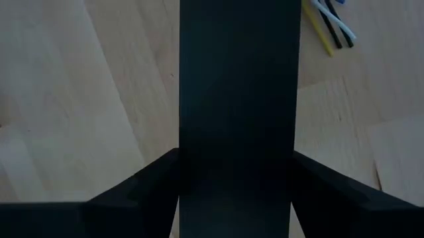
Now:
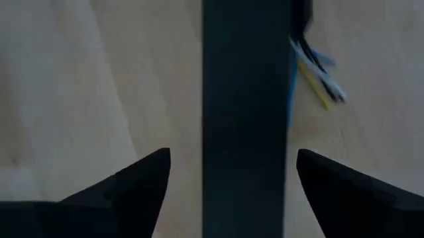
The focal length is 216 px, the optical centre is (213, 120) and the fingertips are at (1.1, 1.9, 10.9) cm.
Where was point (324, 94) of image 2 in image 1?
[327, 36]
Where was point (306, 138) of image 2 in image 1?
[305, 84]
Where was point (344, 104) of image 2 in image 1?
[350, 47]
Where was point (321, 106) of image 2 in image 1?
[323, 50]
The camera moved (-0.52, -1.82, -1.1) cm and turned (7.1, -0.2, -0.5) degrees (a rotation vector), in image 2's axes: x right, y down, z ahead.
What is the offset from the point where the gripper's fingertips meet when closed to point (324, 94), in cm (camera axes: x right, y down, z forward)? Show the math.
In image 1: (327, 36)
Lens distortion: small
Corrected for the turn = (327, 36) rotated by (-7.1, 0.2, 0.5) degrees = (324, 66)
Disparity in y = 66 - 94 = -28 px
Pixels from centre = 66 - 120 = -54 px
Depth = (focal length * move down - pixels from centre * move ahead) / disparity = (216 * (-1.82) - (-54) * (-1.1)) / (-28) = (-393.12 - 59.4) / (-28) = -452.52 / (-28) = 16.2 cm
Right of the camera = (x - centre x) * depth / focal length = (324 - 213) * 16.2 / 216 = 8.3 cm
Down from the camera = (y - centre y) * depth / focal length = (94 - 120) * 16.2 / 216 = -1.9 cm
Offset = (right, down, depth) - fingertips = (8.3, -1.9, 16.2) - (1.1, 1.9, 10.9) = (7.2, -3.8, 5.3) cm
Between the fingers? no
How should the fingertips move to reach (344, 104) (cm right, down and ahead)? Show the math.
In image 1: (350, 47)
Lens distortion: small
Corrected for the turn = (350, 47) rotated by (-7.1, 0.2, 0.5) degrees = (347, 77)
Disparity in y = 77 - 104 = -27 px
Pixels from centre = 77 - 120 = -43 px
Depth = (focal length * move down - pixels from centre * move ahead) / disparity = (216 * (-1.82) - (-43) * (-1.1)) / (-27) = (-393.12 - 47.3) / (-27) = -440.42 / (-27) = 16.3 cm
Right of the camera = (x - centre x) * depth / focal length = (344 - 213) * 16.3 / 216 = 9.9 cm
Down from the camera = (y - centre y) * depth / focal length = (104 - 120) * 16.3 / 216 = -1.2 cm
Offset = (right, down, depth) - fingertips = (9.9, -1.2, 16.3) - (1.1, 1.9, 10.9) = (8.8, -3.1, 5.4) cm
Between the fingers? no
